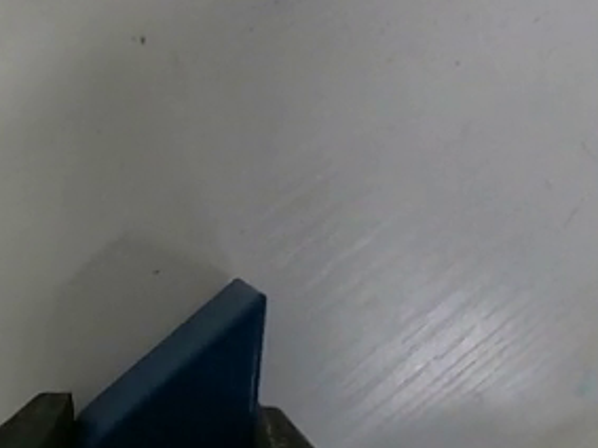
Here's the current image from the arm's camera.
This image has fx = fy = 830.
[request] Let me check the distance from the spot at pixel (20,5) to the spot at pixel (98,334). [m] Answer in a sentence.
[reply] The Euclidean distance from the spot at pixel (20,5) to the spot at pixel (98,334) measures 0.058 metres.
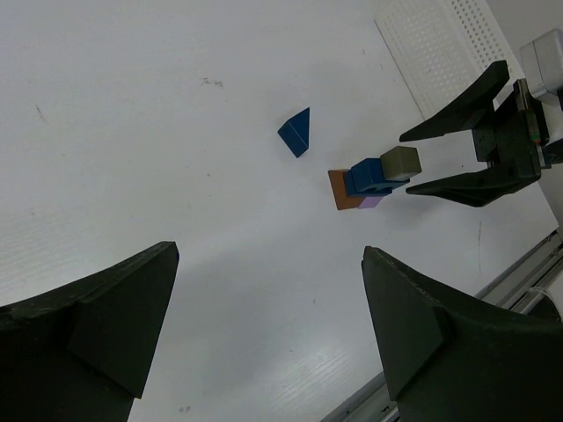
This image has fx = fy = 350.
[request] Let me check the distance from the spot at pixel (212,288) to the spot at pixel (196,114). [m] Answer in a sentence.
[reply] The Euclidean distance from the spot at pixel (212,288) to the spot at pixel (196,114) measures 0.189 metres.
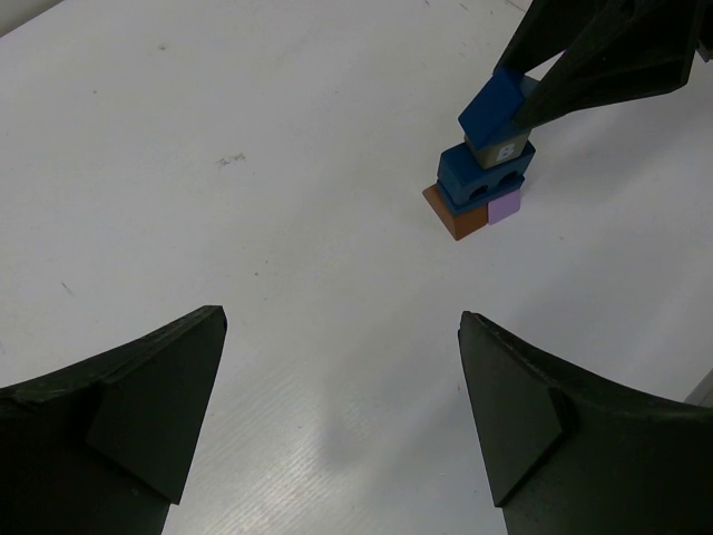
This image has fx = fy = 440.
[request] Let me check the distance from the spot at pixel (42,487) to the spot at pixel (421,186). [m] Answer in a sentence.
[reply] The Euclidean distance from the spot at pixel (42,487) to the spot at pixel (421,186) measures 0.339 metres.
